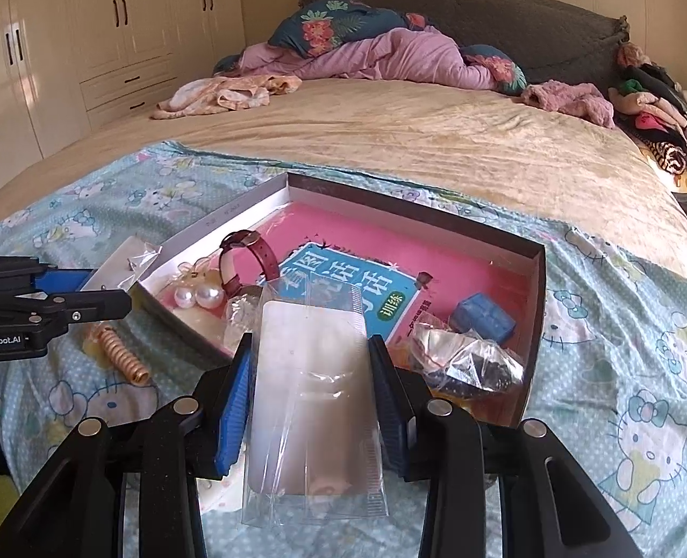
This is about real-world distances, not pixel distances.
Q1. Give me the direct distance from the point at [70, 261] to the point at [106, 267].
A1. Around 0.185 meters.

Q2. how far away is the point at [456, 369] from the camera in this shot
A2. Around 0.167 meters.

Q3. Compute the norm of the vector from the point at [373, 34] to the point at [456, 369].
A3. Around 1.517 meters.

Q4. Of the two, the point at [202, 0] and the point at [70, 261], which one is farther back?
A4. The point at [202, 0].

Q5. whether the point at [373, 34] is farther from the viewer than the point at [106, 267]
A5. Yes.

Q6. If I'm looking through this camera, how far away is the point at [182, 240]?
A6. Around 0.285 meters.

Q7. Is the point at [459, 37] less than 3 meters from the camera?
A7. Yes.

